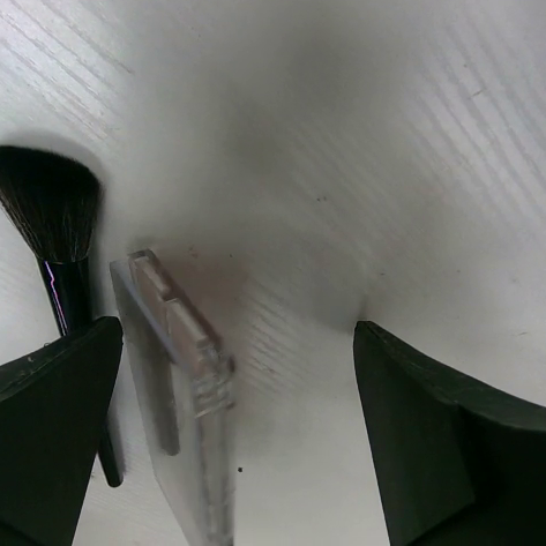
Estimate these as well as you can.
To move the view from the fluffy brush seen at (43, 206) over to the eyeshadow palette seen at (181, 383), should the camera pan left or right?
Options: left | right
right
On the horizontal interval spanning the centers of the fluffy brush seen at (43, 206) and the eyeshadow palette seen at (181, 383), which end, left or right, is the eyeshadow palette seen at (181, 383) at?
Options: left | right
right
